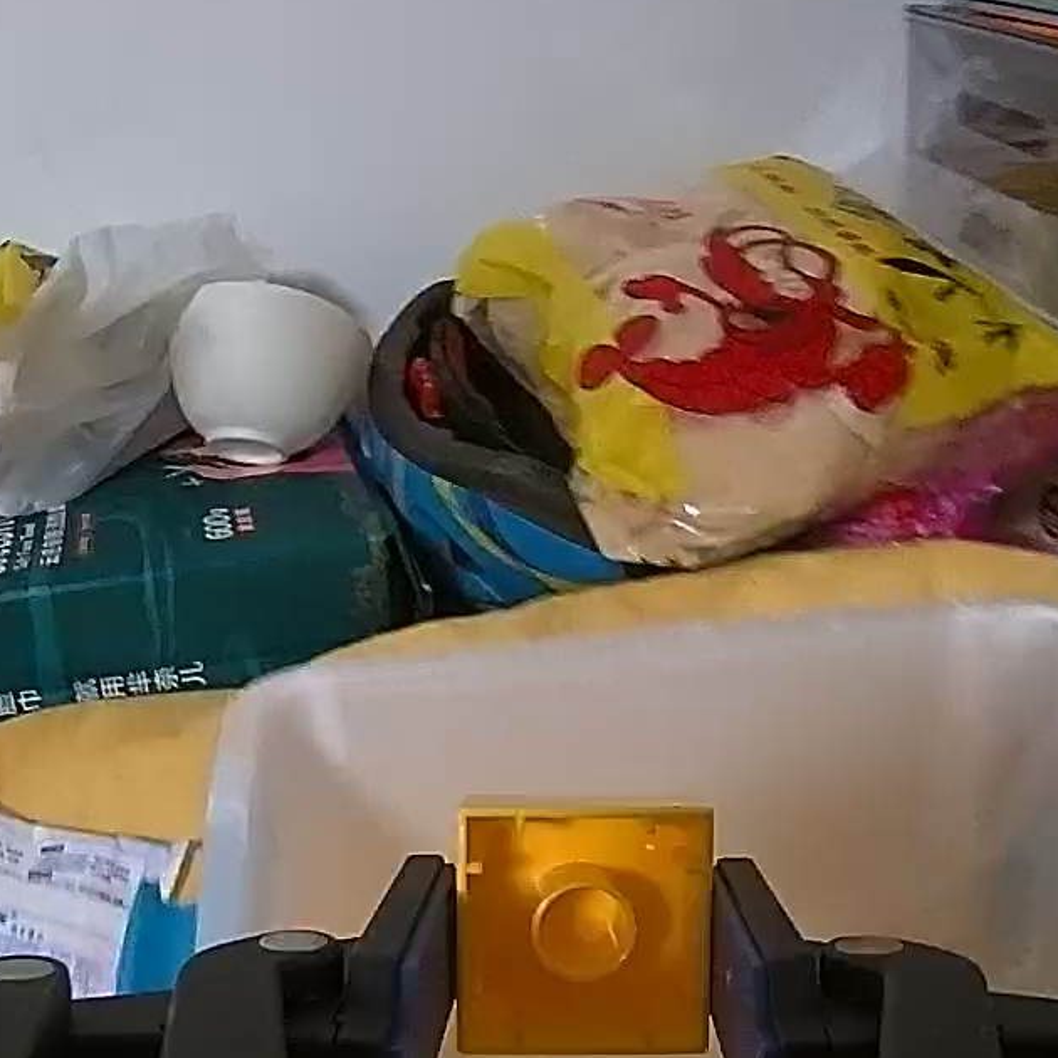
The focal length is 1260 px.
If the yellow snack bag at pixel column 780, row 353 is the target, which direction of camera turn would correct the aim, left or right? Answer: right
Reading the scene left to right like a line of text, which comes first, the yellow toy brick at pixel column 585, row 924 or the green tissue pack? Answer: the green tissue pack
